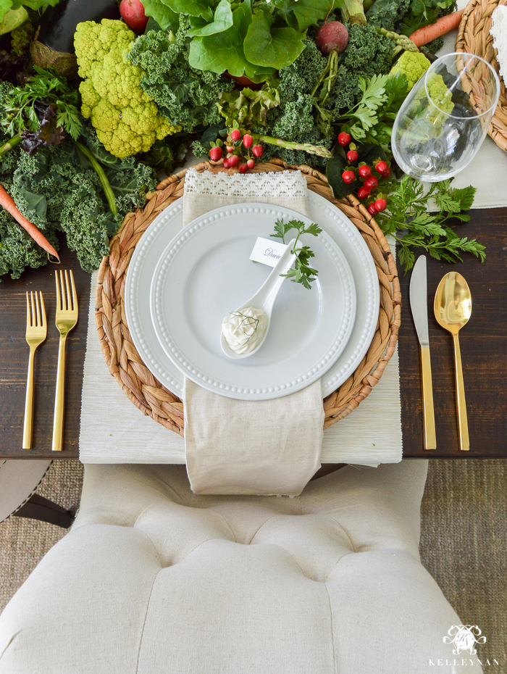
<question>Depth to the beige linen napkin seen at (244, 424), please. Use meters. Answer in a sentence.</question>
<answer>Relative to the camera, the beige linen napkin seen at (244, 424) sits at a depth of 0.511m.</answer>
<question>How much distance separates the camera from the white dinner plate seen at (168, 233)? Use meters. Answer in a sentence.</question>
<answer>The white dinner plate seen at (168, 233) has a depth from the camera of 0.552m.</answer>
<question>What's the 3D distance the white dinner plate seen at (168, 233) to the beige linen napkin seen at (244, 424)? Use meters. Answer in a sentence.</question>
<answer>The white dinner plate seen at (168, 233) and the beige linen napkin seen at (244, 424) sit about 0.229m from each other.</answer>
